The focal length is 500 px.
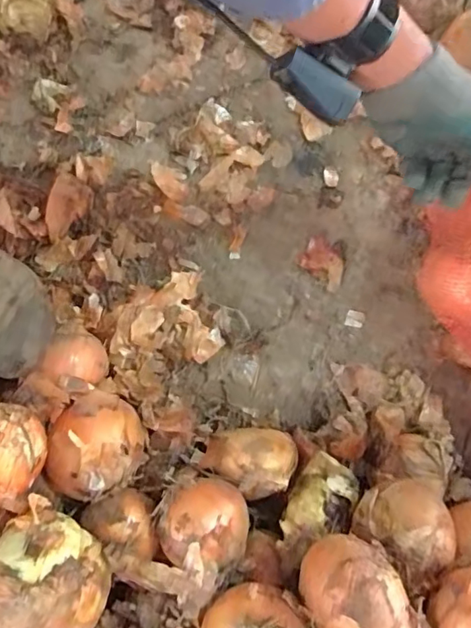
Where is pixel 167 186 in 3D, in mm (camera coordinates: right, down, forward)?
(-91, -161, 611)

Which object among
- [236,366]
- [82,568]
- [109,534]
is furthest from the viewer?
[236,366]

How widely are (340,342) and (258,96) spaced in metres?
0.33

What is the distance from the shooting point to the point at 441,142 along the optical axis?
0.47 meters

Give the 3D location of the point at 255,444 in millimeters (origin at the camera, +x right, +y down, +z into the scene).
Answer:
(13, 127, 516)

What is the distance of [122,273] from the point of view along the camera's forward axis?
598 millimetres

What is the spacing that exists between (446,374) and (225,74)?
0.46 m

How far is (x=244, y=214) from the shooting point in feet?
2.08

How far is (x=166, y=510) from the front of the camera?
1.569 ft

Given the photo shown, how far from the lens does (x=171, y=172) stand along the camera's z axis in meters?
0.63

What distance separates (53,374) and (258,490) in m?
0.23

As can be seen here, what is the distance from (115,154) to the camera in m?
0.63

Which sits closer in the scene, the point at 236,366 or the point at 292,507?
the point at 292,507

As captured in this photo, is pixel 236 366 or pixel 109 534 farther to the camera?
pixel 236 366

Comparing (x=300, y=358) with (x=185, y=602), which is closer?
(x=185, y=602)

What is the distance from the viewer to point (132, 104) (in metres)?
0.64

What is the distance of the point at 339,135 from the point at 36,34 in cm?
41.7

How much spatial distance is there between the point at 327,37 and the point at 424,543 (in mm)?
417

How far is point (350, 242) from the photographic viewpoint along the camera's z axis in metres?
0.64

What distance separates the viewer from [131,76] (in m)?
0.64

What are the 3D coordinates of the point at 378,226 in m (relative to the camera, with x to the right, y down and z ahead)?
(0.168, -0.111, 0.640)

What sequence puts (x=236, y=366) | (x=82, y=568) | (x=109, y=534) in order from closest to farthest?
(x=82, y=568)
(x=109, y=534)
(x=236, y=366)

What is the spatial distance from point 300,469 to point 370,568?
0.386ft
